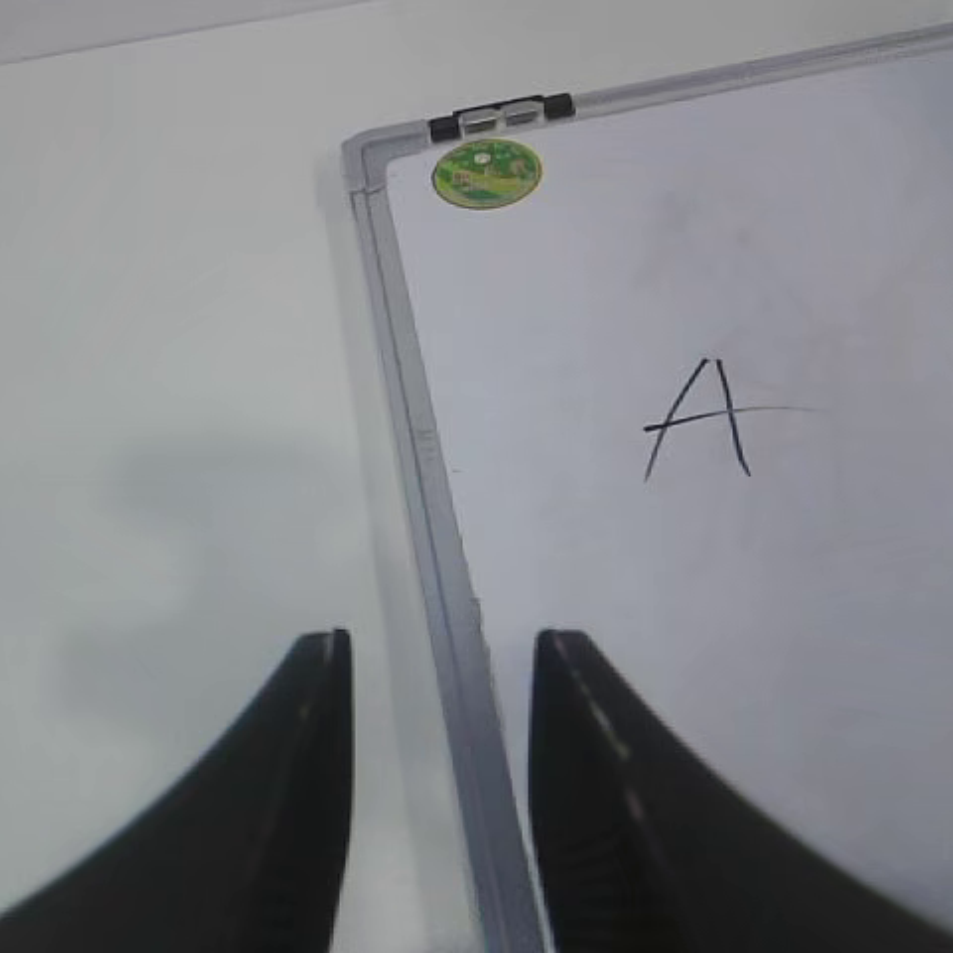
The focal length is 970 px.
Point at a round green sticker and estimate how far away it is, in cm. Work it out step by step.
Location: (485, 173)
Edges: (433, 174), (541, 174)
Span in the image = 541 - 433 = 108 px
Actual span ≈ 5.4 cm
Distance from the camera = focal length × actual span / span in the image = 970 × 5.4 / 108 = 48.5 cm
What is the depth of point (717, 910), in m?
0.065
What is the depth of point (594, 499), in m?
0.367
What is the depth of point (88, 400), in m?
0.426
